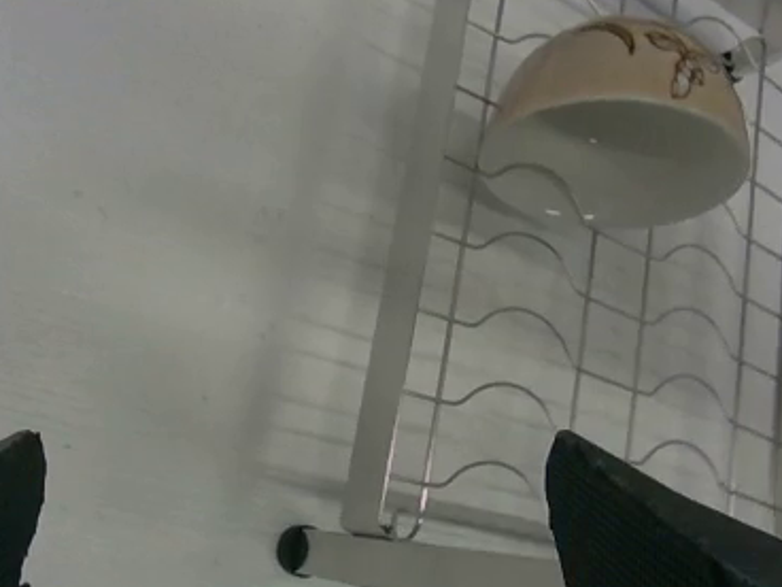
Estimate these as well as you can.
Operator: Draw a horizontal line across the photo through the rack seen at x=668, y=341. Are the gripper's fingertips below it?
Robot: Yes.
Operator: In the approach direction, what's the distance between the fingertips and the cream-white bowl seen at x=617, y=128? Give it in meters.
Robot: 0.233 m.
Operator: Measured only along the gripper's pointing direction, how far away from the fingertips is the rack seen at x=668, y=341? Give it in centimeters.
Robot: 22.5 cm.
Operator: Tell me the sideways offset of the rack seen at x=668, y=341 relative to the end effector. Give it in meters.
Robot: 0.195 m right.
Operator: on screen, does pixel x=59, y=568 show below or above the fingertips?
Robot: Below.
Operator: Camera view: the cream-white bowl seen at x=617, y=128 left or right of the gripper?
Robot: Right.
